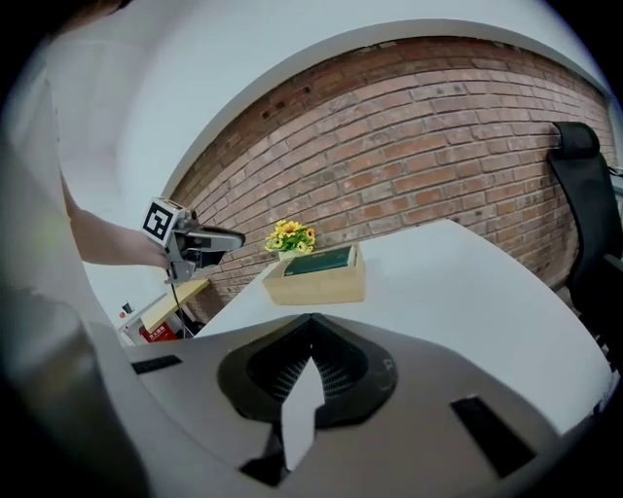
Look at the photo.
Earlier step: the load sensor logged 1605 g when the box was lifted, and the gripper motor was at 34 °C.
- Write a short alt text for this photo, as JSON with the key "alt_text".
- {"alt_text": "Fisheye view from a gripper of a white table in a room with a brick wall, while a person's arm reaches in from the left with another gripper device."}
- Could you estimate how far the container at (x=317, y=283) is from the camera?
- 290 mm
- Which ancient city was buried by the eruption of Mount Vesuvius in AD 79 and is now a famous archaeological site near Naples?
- The city was Pompeii.
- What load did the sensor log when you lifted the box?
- The sensor logged a load of 1605 g.
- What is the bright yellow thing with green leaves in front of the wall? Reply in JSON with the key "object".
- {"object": "a bunch of yellow flowers"}
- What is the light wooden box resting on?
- The light wooden box is resting on a white table.
